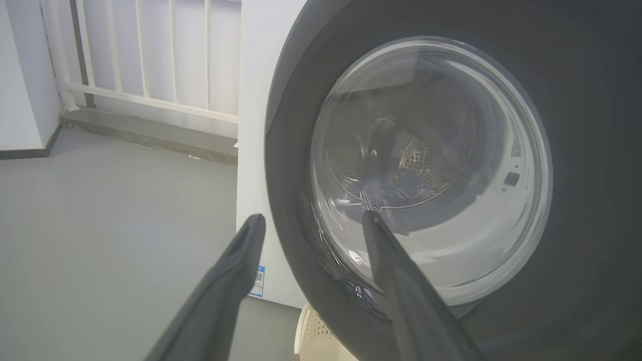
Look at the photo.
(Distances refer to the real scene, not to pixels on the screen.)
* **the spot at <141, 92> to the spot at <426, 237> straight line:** 138 cm
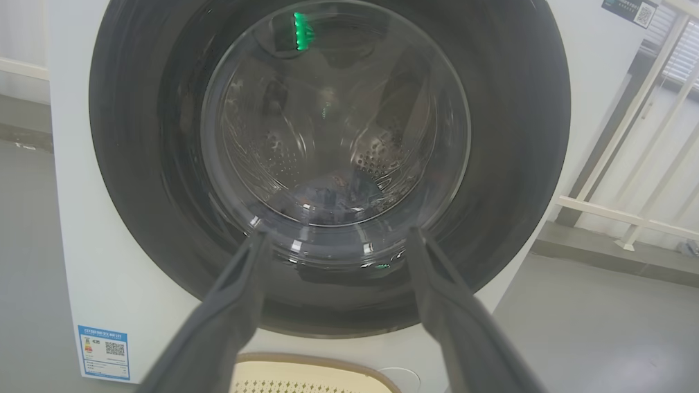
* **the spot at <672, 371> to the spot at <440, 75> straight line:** 109 cm
